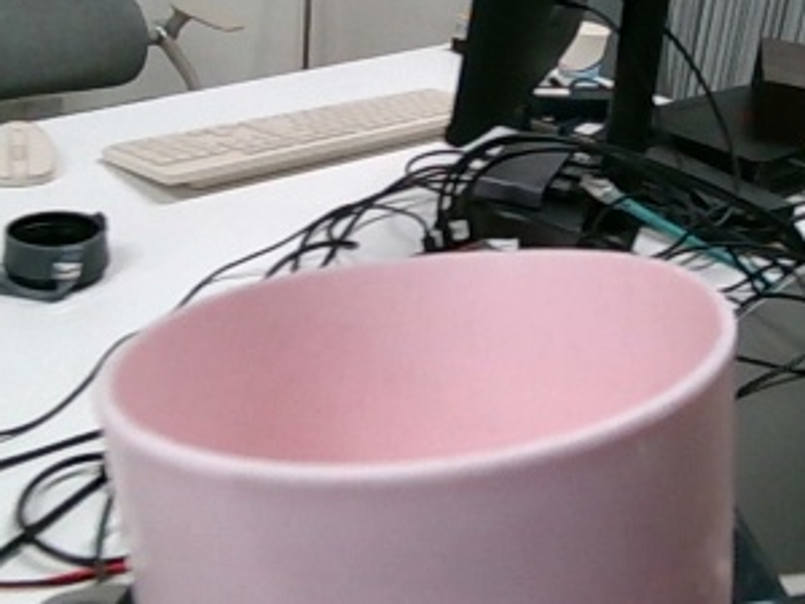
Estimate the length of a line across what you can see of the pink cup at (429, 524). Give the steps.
Physical span ≈ 6.0 cm
Edges: (127, 524), (731, 524)
Apparent span = 731 - 127 = 604 px
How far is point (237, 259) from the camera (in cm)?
85.1
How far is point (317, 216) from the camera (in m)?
0.95
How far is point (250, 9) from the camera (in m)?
2.60
